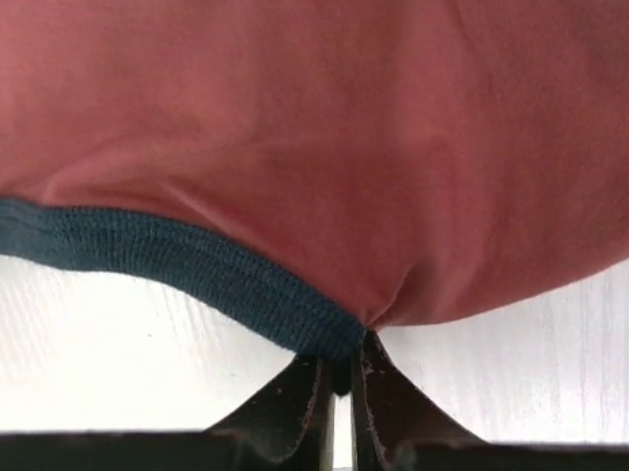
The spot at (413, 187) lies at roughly 12.6 centimeters from the camera.
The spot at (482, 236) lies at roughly 12.6 centimeters from the camera.
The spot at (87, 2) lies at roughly 12.7 centimeters from the camera.
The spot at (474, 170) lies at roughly 12.2 centimeters from the camera.
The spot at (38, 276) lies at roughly 17.6 centimeters from the camera.
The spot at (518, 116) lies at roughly 11.6 centimeters from the camera.
